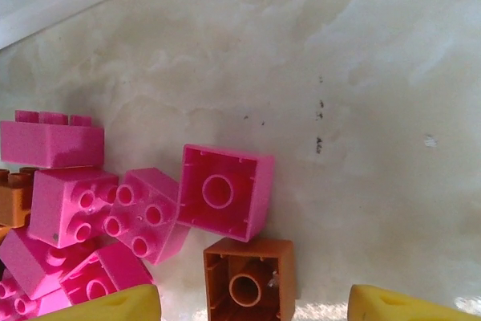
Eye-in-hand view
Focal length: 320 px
Q1. Left of the end effector or right of it, where's the orange-brown brick located at (14, 186)?
a) left
b) right
A1. a

Q2. I'm the arm. In my wrist camera, how far is the orange-brown brick located at (14, 186) above or below where I'm pointing?
A2. 0.6 cm up

Q3. Where is the pink brick located at (42, 140) relative to my fingertips, in my own frame?
a) 9.2 cm left, 3.0 cm down and 6.2 cm forward
b) 9.2 cm right, 3.0 cm down and 6.2 cm forward
c) 9.2 cm left, 3.0 cm up and 6.2 cm forward
d) 9.2 cm right, 3.0 cm up and 6.2 cm forward
A3. c

Q4. Project the fingertip-to-orange-brown brick located at (14, 186) vector onto the approach axis: how long is it?
a) 6.5 cm
b) 3.1 cm
A4. a

